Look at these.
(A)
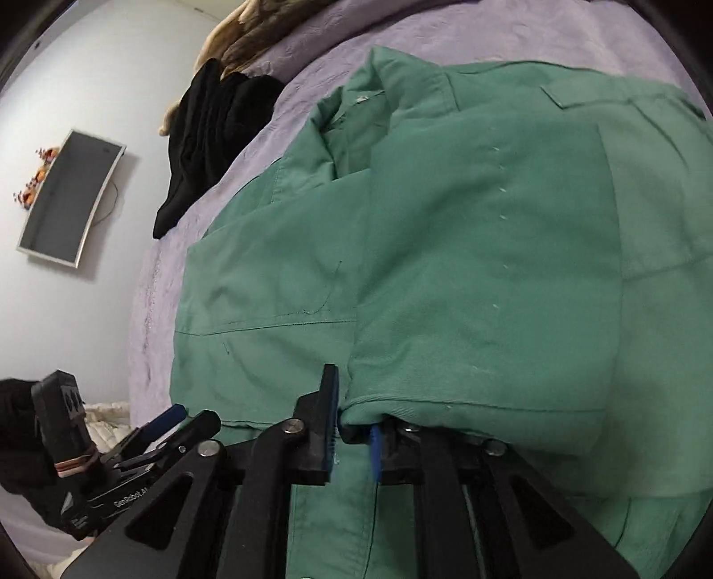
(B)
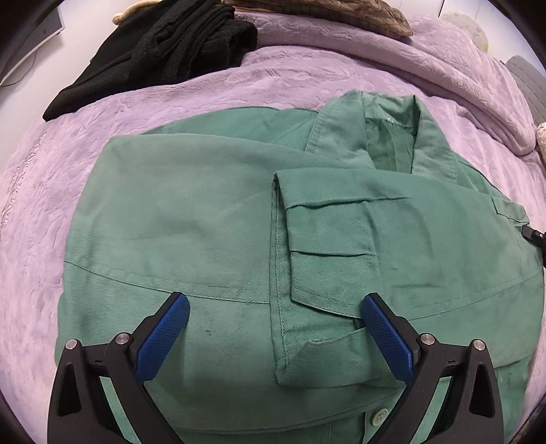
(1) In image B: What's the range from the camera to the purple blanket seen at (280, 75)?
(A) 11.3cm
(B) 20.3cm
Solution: (B)
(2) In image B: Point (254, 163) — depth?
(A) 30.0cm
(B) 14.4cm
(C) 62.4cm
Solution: (B)
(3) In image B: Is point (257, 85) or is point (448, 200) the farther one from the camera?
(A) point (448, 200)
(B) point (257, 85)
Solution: (B)
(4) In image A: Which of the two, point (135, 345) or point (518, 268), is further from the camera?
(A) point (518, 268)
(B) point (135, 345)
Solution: (B)
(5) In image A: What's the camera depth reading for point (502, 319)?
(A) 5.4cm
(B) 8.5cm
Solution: (B)
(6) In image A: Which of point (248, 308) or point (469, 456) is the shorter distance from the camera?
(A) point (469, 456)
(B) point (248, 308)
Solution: (A)
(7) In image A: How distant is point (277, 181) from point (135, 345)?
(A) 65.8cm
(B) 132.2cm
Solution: (A)
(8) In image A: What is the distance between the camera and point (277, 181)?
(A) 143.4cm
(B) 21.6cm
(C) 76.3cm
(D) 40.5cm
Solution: (B)
